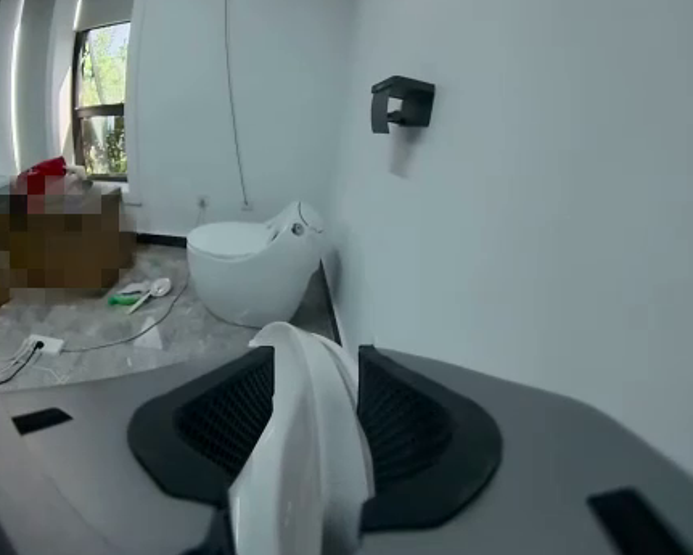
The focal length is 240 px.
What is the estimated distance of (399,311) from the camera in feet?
2.097

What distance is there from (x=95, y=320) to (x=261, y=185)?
133.3 centimetres

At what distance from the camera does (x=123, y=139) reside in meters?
1.365

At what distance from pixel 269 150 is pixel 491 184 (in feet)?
4.914

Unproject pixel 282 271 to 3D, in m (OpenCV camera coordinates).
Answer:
(-0.264, -0.022, 0.979)

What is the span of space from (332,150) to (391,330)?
1.315 metres

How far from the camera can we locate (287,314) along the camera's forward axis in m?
1.150

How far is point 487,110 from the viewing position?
1.027ft

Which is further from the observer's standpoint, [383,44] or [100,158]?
[100,158]

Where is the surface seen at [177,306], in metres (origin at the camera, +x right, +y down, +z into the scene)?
(-0.931, 0.197, 1.176)

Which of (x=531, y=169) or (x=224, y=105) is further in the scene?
(x=224, y=105)

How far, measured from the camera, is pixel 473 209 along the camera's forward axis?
38.1 centimetres

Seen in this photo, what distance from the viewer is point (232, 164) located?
1428 mm

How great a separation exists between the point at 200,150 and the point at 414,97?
1.521 meters

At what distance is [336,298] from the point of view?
1302 millimetres

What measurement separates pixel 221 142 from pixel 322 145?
70.8 centimetres

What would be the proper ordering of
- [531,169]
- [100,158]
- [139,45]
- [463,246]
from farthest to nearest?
[100,158] > [139,45] > [463,246] > [531,169]

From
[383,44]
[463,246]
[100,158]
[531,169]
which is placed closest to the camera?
[531,169]

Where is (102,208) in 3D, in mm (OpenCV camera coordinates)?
(-1359, -324, 913)

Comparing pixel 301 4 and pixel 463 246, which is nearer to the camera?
pixel 463 246

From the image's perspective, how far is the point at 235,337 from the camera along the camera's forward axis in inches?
44.57

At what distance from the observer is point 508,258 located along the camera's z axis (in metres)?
0.318

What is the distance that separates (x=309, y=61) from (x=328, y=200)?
0.947 metres
